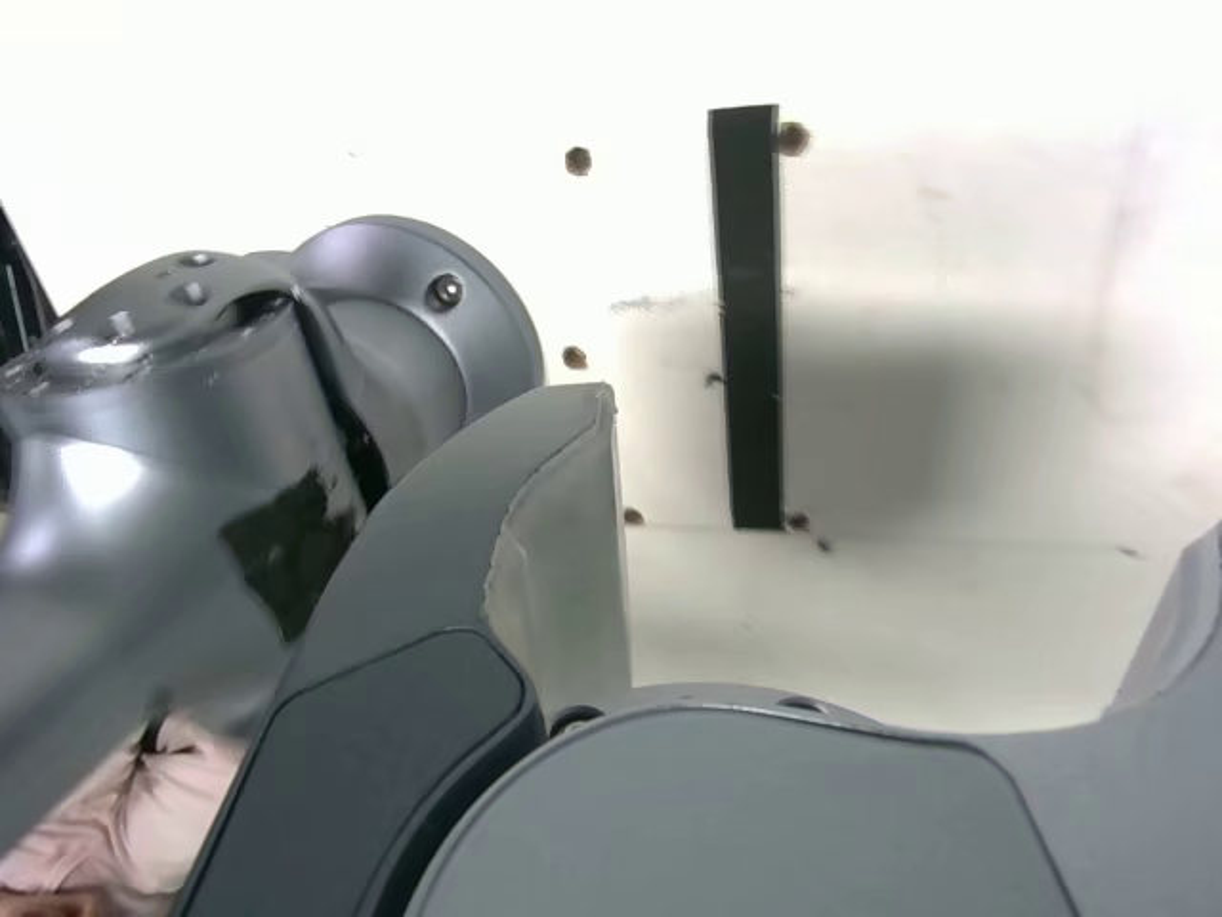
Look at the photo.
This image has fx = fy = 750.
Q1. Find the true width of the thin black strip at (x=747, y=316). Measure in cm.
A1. ~1.9 centimetres

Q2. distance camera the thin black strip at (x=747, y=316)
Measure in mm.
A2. ~243 millimetres

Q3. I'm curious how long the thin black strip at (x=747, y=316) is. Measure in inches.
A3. ~5.8 inches

